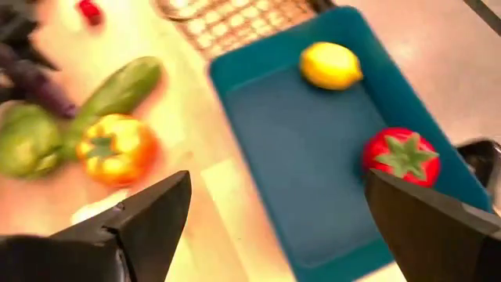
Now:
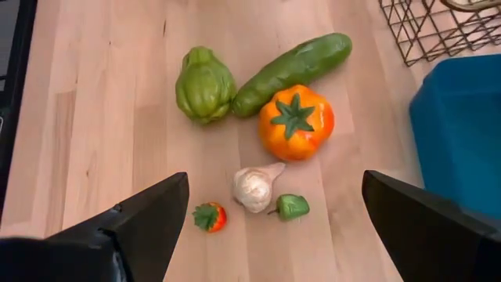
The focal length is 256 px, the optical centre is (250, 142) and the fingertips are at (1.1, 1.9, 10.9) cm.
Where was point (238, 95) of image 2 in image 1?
[64, 141]
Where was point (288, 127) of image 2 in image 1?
[101, 156]
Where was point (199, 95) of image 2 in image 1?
[9, 156]
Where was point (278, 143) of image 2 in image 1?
[97, 174]
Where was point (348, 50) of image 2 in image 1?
[159, 68]
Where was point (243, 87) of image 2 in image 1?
[67, 131]
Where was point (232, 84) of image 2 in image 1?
[51, 133]
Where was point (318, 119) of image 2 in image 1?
[127, 141]
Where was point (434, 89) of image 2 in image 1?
[220, 87]
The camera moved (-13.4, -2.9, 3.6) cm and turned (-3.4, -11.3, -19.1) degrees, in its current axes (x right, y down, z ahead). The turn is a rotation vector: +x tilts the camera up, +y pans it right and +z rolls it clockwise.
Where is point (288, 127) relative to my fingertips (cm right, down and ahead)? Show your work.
Same point in image 1: (101, 156)
Lens distortion: small
Without the rotation = (101, 156) rotated by (3.4, 11.3, 19.1) degrees = (167, 103)
Parallax in x = 167 - 288 = -121 px
Pixels from centre = 167 - 250 = -83 px
Depth = (focal length * move right - pixels from centre * move ahead) / parallax = (256 * (-13.4) - (-83) * 3.6) / (-121) = (-3430.4 - (-298.8)) / (-121) = -3131.6 / (-121) = 25.9 cm
Right of the camera = (x - centre x) * depth / focal length = (288 - 250) * 25.9 / 256 = 3.8 cm
Down from the camera = (y - centre y) * depth / focal length = (127 - 142) * 25.9 / 256 = -1.5 cm
Offset = (right, down, depth) - fingertips = (3.8, -1.5, 25.9) - (1.1, 1.9, 10.9) = (2.7, -3.4, 15.0) cm
Would the fingertips close on that exact spot? no
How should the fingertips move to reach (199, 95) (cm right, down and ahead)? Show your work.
Same point in image 1: (9, 156)
Lens distortion: small
Without the rotation = (9, 156) rotated by (3.4, 11.3, 19.1) degrees = (98, 79)
Parallax in x = 98 - 199 = -101 px
Pixels from centre = 98 - 250 = -152 px
Depth = (focal length * move right - pixels from centre * move ahead) / parallax = (256 * (-13.4) - (-152) * 3.6) / (-101) = (-3430.4 - (-547.2)) / (-101) = -2883.2 / (-101) = 28.5 cm
Right of the camera ~ -5.8 cm
Down from the camera ~ -5.1 cm
Offset = (right, down, depth) - fingertips = (-5.8, -5.1, 28.5) - (1.1, 1.9, 10.9) = (-6.9, -7.0, 17.6) cm
Would the fingertips close on that exact spot? no
